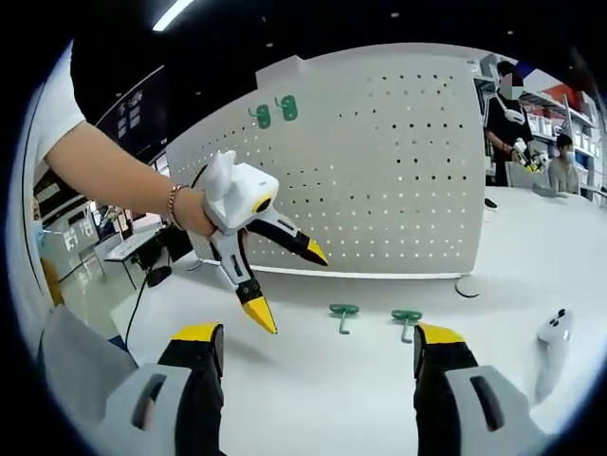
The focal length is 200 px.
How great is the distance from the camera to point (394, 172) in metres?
0.269

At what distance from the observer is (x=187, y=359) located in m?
0.062

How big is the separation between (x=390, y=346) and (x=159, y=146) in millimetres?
852

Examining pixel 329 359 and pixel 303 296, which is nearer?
pixel 329 359

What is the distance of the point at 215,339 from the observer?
3.27 inches

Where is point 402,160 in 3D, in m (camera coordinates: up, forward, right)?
(0.106, 0.257, 0.127)

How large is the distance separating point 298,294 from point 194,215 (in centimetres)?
22.6

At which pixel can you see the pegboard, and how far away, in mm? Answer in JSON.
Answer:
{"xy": [398, 171], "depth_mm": 266}

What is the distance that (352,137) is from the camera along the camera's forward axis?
269mm

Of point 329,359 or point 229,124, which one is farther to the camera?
point 229,124

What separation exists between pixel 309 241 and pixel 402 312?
169 mm

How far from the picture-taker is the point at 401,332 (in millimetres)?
230

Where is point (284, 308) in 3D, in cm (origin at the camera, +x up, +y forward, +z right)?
(-12.8, 32.4, -5.2)

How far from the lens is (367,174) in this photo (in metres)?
0.285

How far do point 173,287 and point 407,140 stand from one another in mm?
621

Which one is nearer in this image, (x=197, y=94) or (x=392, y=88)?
(x=392, y=88)

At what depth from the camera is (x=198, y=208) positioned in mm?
215

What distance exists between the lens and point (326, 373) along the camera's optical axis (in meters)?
0.196
